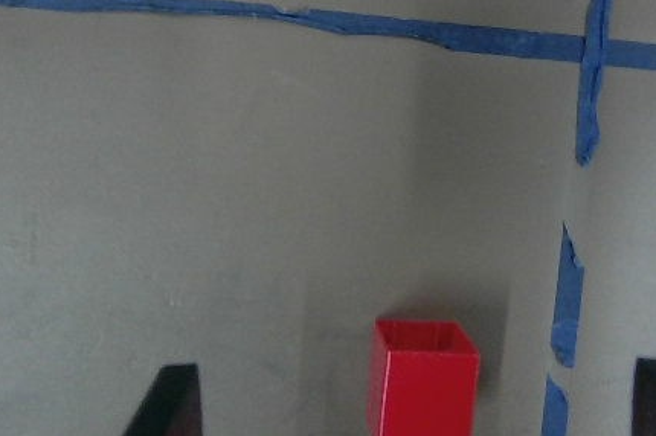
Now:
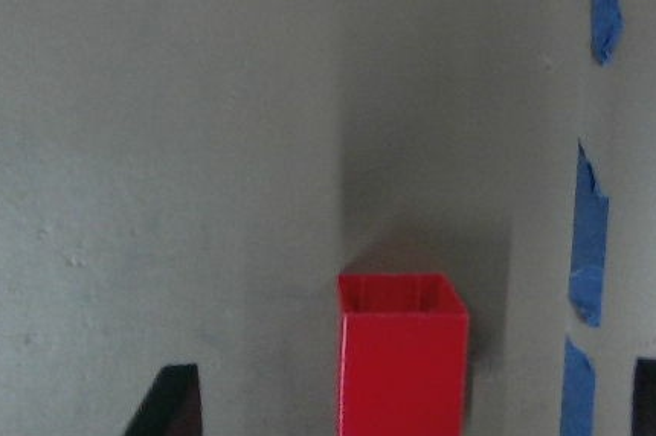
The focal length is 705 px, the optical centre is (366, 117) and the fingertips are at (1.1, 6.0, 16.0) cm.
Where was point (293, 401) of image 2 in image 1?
[334, 419]
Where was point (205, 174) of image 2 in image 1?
[279, 238]
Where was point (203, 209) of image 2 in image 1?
[275, 265]
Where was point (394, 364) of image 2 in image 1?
[423, 390]
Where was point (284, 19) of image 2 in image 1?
[347, 122]
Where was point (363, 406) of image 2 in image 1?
[398, 422]
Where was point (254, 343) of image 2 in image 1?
[307, 372]
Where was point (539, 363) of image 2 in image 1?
[525, 395]
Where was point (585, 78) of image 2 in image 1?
[569, 176]
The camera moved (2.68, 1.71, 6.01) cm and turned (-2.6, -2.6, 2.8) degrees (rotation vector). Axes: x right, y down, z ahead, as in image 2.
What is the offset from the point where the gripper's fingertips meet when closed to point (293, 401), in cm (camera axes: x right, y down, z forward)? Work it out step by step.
Match in image 1: (334, 419)
Lens distortion: small
Corrected for the turn = (334, 419) rotated by (2.6, 2.6, -2.8) degrees = (380, 382)
Disparity in x = 380 - 293 = 87 px
Pixels from centre = 380 - 366 = 14 px
Depth = (focal length · move right - pixels from centre · move ahead) / disparity = (705 · 2.68 - 14 · 6.01) / 87 = (1889.4 - 84.14) / 87 = 1805.26 / 87 = 20.8 cm
Right of the camera = (x - centre x) · depth / focal length = (293 - 366) · 20.8 / 705 = -2.2 cm
Down from the camera = (y - centre y) · depth / focal length = (401 - 117) · 20.8 / 705 = 8.4 cm
From the fingertips = (right, down, depth) - fingertips = (-2.2, 8.4, 20.8) - (1.1, 6.0, 16.0) = (-3.3, 2.4, 4.8) cm
Between the fingers? no
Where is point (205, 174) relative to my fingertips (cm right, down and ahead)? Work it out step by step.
Match in image 1: (279, 238)
Lens distortion: small
Corrected for the turn = (279, 238) rotated by (2.6, 2.6, -2.8) degrees = (317, 208)
Disparity in x = 317 - 205 = 112 px
Pixels from centre = 317 - 366 = -49 px
Depth = (focal length · move right - pixels from centre · move ahead) / disparity = (705 · 2.68 - (-49) · 6.01) / 112 = (1889.4 - (-294.49)) / 112 = 2183.89 / 112 = 19.5 cm
Right of the camera = (x - centre x) · depth / focal length = (205 - 366) · 19.5 / 705 = -4.5 cm
Down from the camera = (y - centre y) · depth / focal length = (174 - 117) · 19.5 / 705 = 1.6 cm
From the fingertips = (right, down, depth) - fingertips = (-4.5, 1.6, 19.5) - (1.1, 6.0, 16.0) = (-5.6, -4.4, 3.5) cm
Between the fingers? no
